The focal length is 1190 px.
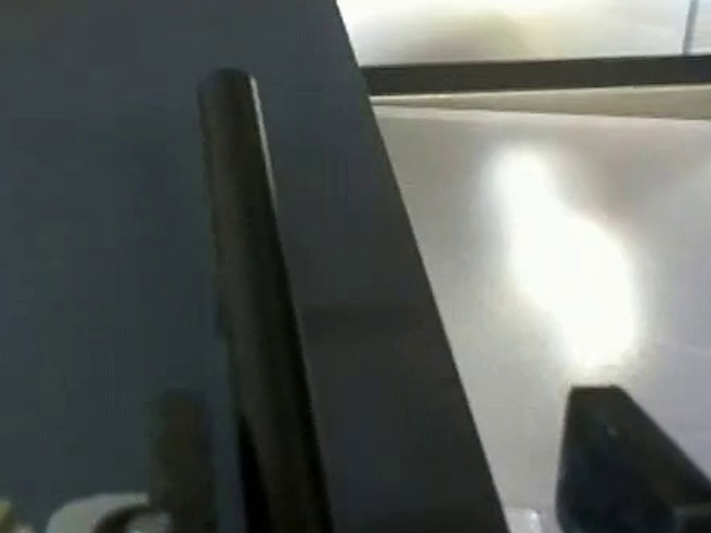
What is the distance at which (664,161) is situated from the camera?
34.6 cm

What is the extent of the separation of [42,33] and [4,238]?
0.10m

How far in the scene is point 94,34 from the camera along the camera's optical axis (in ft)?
1.01

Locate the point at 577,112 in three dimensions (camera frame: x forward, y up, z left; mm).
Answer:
(366, 45, -64)

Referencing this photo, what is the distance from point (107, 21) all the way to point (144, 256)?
0.11 metres

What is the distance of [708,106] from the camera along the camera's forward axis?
36.7cm

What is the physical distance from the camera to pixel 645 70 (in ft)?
1.24

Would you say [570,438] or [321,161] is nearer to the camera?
[570,438]

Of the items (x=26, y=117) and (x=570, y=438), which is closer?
(x=570, y=438)

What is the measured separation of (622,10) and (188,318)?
470mm

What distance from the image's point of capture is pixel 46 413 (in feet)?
0.63

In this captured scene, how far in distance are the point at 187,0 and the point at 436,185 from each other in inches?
3.33

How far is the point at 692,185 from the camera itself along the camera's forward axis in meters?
0.34

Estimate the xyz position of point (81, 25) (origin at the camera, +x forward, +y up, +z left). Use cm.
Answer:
(31.2, 6.4, 7.3)

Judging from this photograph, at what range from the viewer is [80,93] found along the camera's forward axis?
0.921 feet

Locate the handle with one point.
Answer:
[261, 323]

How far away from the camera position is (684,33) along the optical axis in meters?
0.65
